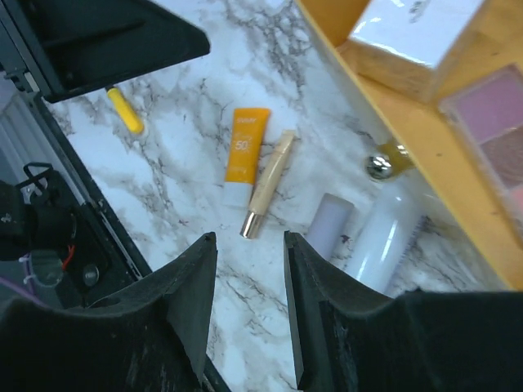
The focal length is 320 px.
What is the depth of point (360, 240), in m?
0.282
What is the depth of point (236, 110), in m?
0.379
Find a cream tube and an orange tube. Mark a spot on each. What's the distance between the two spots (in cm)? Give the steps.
Cream tube: pixel (265, 187), depth ≈ 34.6 cm
Orange tube: pixel (249, 124), depth ≈ 36.5 cm
Offset across the image ≈ 7.5 cm
Depth offset = 36.5 − 34.6 = 1.9 cm
Distance = √(offset across the image² + depth offset²) = √(7.5² + 1.9²) = 7.7 cm
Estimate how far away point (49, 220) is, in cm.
42.4
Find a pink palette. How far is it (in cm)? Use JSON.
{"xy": [485, 110], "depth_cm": 19.6}
